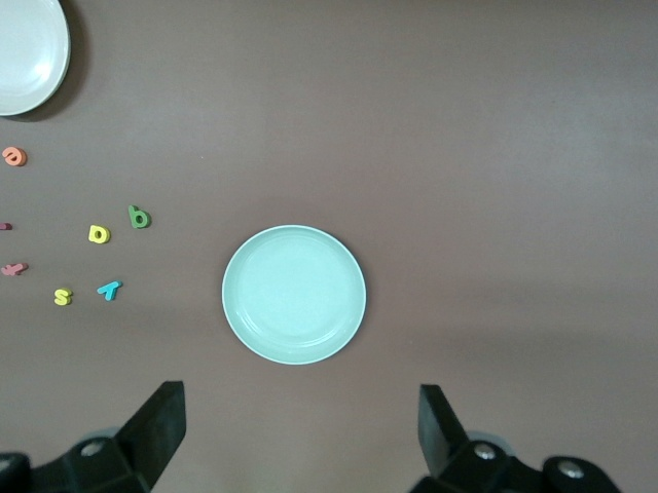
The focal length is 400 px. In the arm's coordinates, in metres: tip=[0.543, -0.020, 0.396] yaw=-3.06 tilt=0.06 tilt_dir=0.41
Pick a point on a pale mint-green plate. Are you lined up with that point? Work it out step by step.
Pale mint-green plate: pixel (293, 288)
Going straight down, the gripper lands at: (337, 253)
Error right in the image: about -0.062 m
Error up in the image: about -0.051 m
Image right, in the arm's axes = (cos(yaw), sin(yaw)) = (cos(-3.06), sin(-3.06)) = (-0.997, -0.082)
Image up, in the arm's axes = (-sin(yaw), cos(yaw)) = (0.082, -0.997)
Move = error right * image right + error up * image up = -0.062 * (-0.997, -0.082) + (-0.051) * (0.082, -0.997) = (0.058, 0.056) m
Target = tip + move = (0.543, -0.020) + (0.058, 0.056) = (0.601, 0.036) m
Length of the move = sqrt(0.058^2 + 0.056^2) = 0.081 m
Lined up (within 0.02 m)? 0.081 >= 0.02, so no
